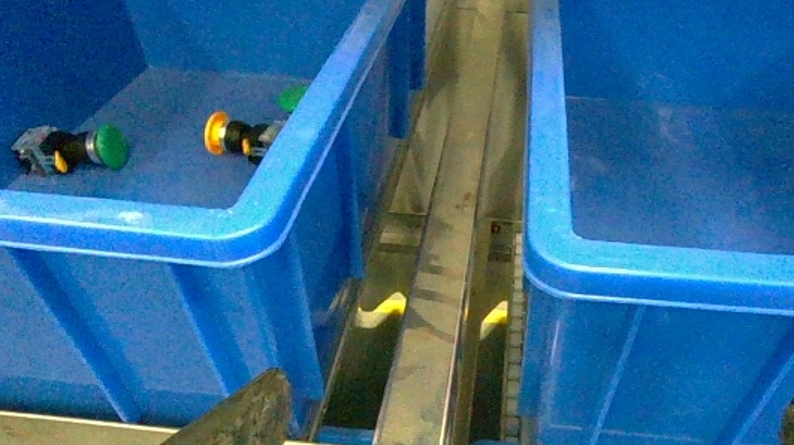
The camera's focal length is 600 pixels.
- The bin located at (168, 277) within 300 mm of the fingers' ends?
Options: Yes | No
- Yes
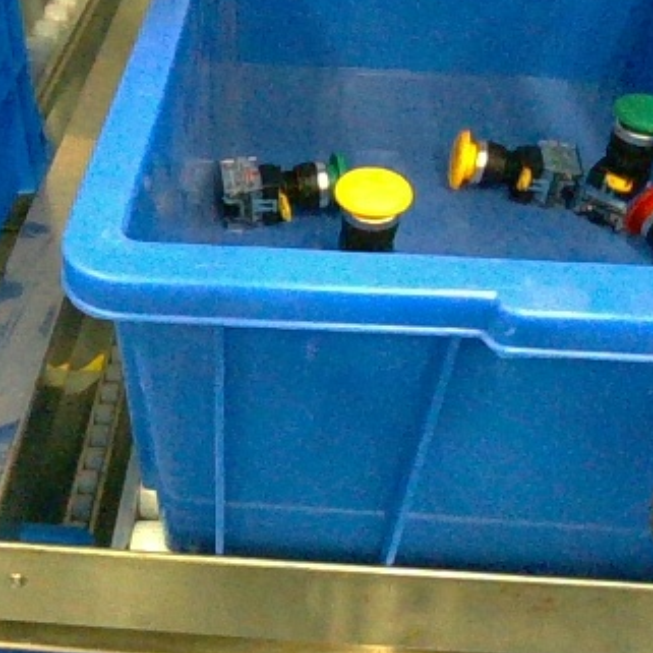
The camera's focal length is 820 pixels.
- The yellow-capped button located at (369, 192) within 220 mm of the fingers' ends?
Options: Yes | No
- No
